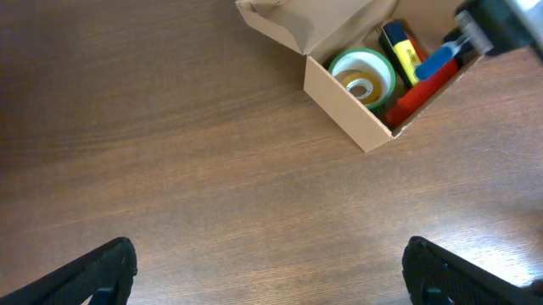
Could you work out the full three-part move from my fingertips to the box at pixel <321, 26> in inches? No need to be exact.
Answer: Right by 2 inches, then up by 3 inches, then forward by 11 inches
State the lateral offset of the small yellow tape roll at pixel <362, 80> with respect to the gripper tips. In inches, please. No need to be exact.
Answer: Right by 5 inches
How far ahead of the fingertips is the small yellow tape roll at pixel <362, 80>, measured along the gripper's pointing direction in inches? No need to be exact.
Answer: About 13 inches
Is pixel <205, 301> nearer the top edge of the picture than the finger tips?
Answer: No
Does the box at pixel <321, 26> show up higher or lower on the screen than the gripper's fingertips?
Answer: Higher
